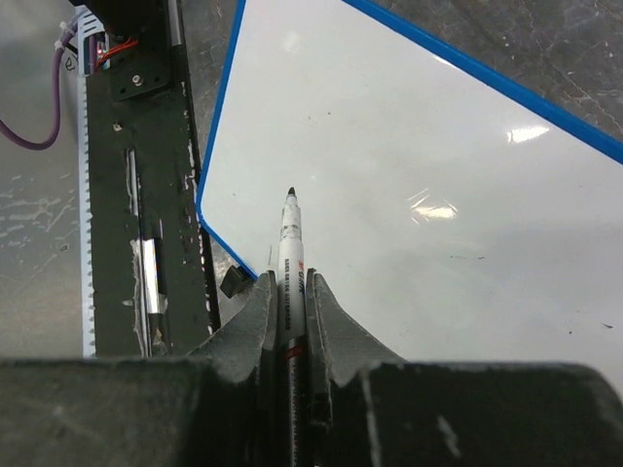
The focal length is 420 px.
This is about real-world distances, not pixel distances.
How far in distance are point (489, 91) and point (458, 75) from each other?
1.7 cm

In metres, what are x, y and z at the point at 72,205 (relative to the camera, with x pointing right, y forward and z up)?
(-0.242, 0.418, 0.028)

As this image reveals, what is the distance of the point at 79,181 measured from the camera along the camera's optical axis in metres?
0.424

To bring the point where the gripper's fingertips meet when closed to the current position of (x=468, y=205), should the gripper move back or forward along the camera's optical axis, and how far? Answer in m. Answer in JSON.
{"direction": "forward", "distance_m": 0.053}

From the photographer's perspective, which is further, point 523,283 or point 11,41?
point 11,41

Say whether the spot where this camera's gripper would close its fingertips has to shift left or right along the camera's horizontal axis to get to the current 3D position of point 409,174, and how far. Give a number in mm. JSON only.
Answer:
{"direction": "right", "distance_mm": 57}

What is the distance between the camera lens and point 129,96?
429mm

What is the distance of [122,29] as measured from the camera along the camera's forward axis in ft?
1.419

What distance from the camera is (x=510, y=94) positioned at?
179mm

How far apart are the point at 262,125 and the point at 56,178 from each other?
277 millimetres

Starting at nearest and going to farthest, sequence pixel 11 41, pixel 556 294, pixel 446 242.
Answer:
pixel 556 294 → pixel 446 242 → pixel 11 41

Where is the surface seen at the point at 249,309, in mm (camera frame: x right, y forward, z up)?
(-15, 103, -19)

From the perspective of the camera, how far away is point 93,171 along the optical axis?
42.2cm

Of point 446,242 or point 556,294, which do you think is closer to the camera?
point 556,294

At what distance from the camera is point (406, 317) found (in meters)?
0.241

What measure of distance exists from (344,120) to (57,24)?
0.451m

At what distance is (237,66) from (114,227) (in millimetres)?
215

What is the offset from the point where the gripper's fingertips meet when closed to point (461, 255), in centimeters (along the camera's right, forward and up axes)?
(8.0, 6.1, 0.6)

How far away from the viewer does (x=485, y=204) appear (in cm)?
19.7

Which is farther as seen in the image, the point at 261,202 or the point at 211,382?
the point at 261,202

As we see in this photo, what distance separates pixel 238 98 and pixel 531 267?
8.14 inches

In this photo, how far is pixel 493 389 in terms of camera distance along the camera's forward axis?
0.032 m

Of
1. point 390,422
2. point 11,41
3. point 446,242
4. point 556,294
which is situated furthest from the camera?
point 11,41

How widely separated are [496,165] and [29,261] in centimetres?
43.2

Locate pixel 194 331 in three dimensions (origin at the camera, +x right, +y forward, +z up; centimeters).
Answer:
(-10.1, 35.7, -8.4)

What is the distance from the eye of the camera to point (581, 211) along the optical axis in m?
0.171

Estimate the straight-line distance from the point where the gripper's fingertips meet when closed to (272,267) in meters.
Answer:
0.168
